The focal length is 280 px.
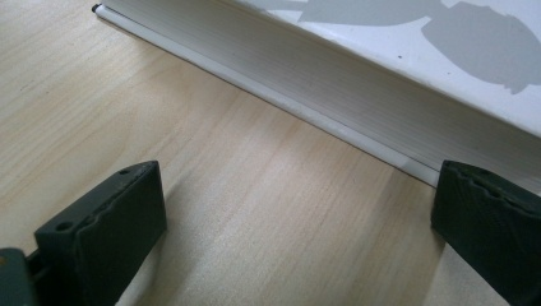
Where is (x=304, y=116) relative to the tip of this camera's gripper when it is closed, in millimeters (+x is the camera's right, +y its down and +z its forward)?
(4, -23, 3)

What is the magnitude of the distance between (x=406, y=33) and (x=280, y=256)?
78mm

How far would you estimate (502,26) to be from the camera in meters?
0.082

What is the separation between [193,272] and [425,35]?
0.331 ft

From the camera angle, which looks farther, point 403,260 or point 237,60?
point 237,60

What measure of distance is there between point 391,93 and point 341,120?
0.092ft

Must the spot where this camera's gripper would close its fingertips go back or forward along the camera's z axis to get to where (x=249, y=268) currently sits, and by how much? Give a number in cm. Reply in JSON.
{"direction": "back", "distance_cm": 2.4}

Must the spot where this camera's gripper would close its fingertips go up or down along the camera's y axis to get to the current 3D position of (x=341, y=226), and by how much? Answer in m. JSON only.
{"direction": "down", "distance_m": 0.018}

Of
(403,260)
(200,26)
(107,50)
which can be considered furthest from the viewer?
(107,50)

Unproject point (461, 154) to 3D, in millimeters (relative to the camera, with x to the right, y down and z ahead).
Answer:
(55, 0, 79)

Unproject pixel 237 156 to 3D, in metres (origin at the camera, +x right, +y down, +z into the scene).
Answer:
(-0.013, 0.001, 0.109)

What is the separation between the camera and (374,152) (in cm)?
10.8

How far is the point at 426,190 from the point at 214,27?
0.101m

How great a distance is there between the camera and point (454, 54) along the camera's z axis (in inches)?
3.01

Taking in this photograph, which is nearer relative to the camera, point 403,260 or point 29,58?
point 403,260

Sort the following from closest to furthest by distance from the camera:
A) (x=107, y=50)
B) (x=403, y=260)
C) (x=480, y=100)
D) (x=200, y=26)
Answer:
(x=480, y=100), (x=403, y=260), (x=200, y=26), (x=107, y=50)

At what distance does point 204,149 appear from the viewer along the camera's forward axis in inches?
4.32

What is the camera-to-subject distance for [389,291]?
0.283 feet

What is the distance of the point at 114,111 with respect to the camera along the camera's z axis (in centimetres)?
11.7

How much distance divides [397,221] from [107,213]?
89mm

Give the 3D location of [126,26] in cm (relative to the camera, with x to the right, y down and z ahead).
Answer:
(-7.3, -6.5, 14.0)

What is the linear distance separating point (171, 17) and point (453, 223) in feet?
0.420

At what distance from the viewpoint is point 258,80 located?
0.120 metres

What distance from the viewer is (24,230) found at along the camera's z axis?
94mm

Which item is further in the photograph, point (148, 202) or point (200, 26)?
point (200, 26)

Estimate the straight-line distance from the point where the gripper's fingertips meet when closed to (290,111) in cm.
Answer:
2.6

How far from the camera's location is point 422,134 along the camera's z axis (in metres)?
0.086
